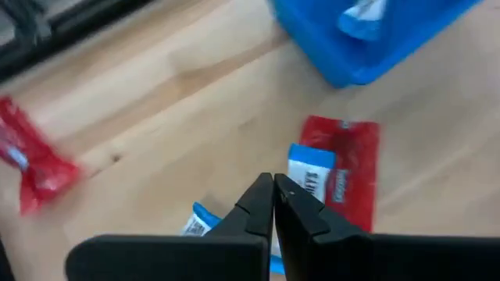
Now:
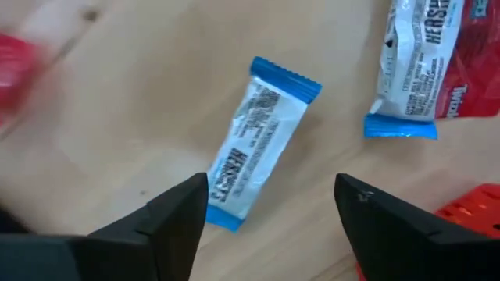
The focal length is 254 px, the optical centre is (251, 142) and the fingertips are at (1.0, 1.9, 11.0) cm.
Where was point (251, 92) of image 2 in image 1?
[190, 222]
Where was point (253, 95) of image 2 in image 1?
[190, 225]
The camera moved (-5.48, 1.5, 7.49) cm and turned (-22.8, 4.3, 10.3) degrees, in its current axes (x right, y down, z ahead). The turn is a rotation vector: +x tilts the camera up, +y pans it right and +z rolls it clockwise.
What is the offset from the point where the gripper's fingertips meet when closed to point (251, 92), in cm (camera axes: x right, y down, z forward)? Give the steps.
Match in image 1: (190, 222)
Lens distortion: small
With the camera's turn undone = (190, 222) rotated by (22.8, -4.3, -10.3) degrees = (179, 130)
Shift in x = 179 - 251 = -72 px
Pixels from centre = 179 - 251 = -72 px
Depth = (focal length * move right - pixels from centre * move ahead) / shift = (254 * (-5.48) - (-72) * 7.49) / (-72) = (-1391.92 - (-539.28)) / (-72) = -852.64 / (-72) = 11.8 cm
Right of the camera = (x - centre x) * depth / focal length = (251 - 251) * 11.8 / 254 = 0.0 cm
Down from the camera = (y - centre y) * depth / focal length = (92 - 142) * 11.8 / 254 = -2.3 cm
From the fingertips = (right, down, depth) - fingertips = (0.0, -2.3, 11.8) - (1.0, 1.9, 11.0) = (-1.0, -4.2, 0.8) cm
Is that point where the fingertips would close? no
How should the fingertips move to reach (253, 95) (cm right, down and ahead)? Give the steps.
Match in image 1: (190, 225)
Lens distortion: small
With the camera's turn undone = (190, 225) rotated by (22.8, -4.3, -10.3) degrees = (180, 133)
Shift in x = 180 - 253 = -73 px
Pixels from centre = 180 - 251 = -71 px
Depth = (focal length * move right - pixels from centre * move ahead) / shift = (254 * (-5.48) - (-71) * 7.49) / (-73) = (-1391.92 - (-531.79)) / (-73) = -860.13 / (-73) = 11.8 cm
Right of the camera = (x - centre x) * depth / focal length = (253 - 251) * 11.8 / 254 = 0.1 cm
Down from the camera = (y - centre y) * depth / focal length = (95 - 142) * 11.8 / 254 = -2.2 cm
From the fingertips = (right, down, depth) - fingertips = (0.1, -2.2, 11.8) - (1.0, 1.9, 11.0) = (-0.9, -4.1, 0.8) cm
Is that point where the fingertips would close? no
